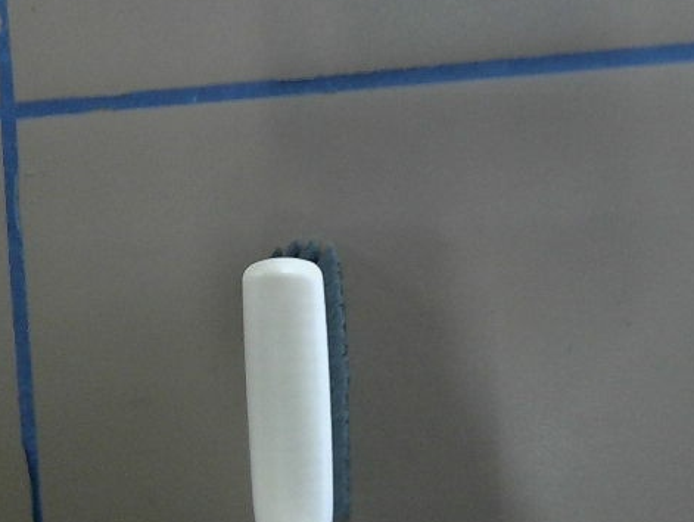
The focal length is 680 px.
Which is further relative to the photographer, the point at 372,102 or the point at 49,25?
the point at 49,25

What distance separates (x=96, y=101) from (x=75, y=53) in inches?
1.17

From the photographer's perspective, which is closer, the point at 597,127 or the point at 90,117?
the point at 597,127

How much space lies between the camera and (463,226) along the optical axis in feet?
1.182

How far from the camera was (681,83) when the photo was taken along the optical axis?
0.333 meters

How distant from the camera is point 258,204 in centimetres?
38.2

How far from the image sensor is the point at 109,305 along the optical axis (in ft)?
1.325

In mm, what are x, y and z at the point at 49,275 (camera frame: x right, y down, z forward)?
(-172, 8, 410)

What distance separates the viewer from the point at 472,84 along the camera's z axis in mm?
353

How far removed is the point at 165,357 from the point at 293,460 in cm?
11.1

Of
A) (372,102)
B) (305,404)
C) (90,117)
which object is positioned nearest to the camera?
(305,404)

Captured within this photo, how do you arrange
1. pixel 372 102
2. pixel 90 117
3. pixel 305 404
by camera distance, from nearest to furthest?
pixel 305 404, pixel 372 102, pixel 90 117

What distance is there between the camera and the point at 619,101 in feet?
1.113

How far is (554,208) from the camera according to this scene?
0.350 m

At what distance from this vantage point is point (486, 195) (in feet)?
1.170

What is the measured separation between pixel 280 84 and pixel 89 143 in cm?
11.7

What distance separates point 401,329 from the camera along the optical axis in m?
0.372

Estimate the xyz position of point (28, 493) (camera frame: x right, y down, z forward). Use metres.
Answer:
(-0.186, 0.136, 0.423)

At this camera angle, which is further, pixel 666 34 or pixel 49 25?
pixel 49 25

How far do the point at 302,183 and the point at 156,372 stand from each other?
137 mm

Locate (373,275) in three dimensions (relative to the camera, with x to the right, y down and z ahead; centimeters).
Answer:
(1.5, 0.8, 37.2)

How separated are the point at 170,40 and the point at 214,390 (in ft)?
0.649

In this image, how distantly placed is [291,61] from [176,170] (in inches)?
3.52
